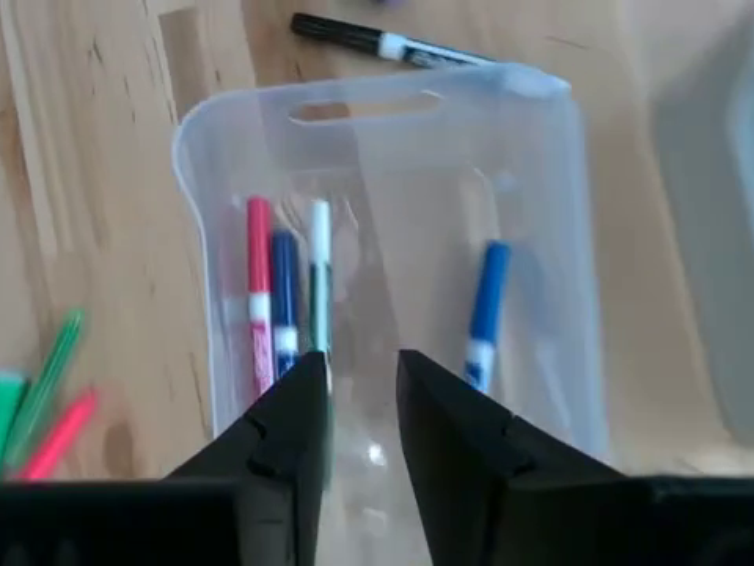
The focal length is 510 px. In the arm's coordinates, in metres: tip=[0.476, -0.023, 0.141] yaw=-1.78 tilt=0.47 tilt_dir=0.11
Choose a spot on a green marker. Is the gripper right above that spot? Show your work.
Green marker: at (30, 425)
Spot straight below the gripper: (386, 346)
Offset right in the image ≈ -0.180 m
Offset up in the image ≈ -0.041 m
Image right, in the arm's axes = (cos(yaw), sin(yaw)) = (cos(-1.78), sin(-1.78)) = (-0.208, -0.978)
Image up, in the arm's axes = (-sin(yaw), cos(yaw)) = (0.978, -0.208)
Move = offset right × image right + offset up × image up = -0.180 × (-0.208, -0.978) + (-0.041) × (0.978, -0.208) = (-0.003, 0.185) m
New position = tip + move = (0.476, -0.023) + (-0.003, 0.185) = (0.473, 0.162) m
Length of the move = √((-0.003)² + 0.185²) = 0.185 m
Lined up (within 0.02 m)? 0.185 ≥ 0.02, so no
